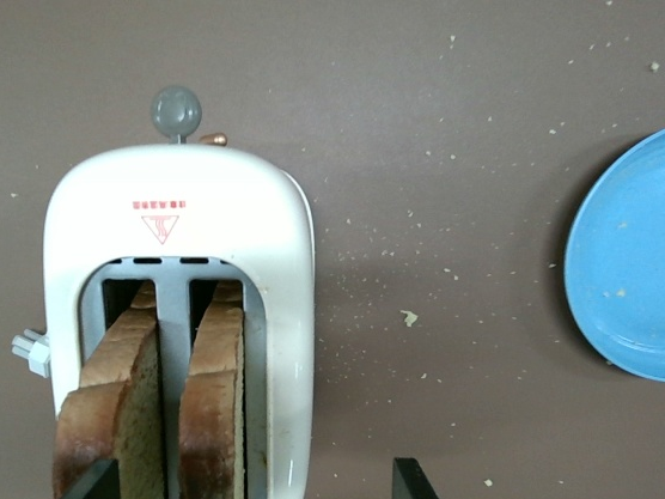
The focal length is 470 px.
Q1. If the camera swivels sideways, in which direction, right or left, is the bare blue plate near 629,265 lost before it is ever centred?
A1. Left.

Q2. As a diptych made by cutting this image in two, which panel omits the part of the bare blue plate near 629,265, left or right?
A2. Left.

